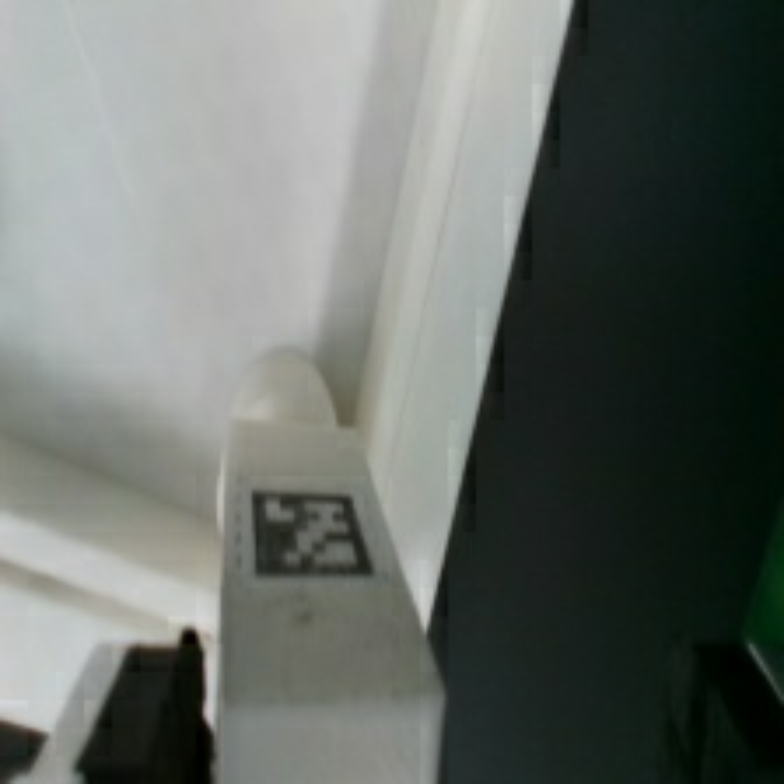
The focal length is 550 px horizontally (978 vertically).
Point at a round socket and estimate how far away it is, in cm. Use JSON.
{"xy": [299, 379], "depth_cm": 15.8}
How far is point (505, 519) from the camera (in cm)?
19.4
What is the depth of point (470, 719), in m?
0.204
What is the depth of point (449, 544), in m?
0.191
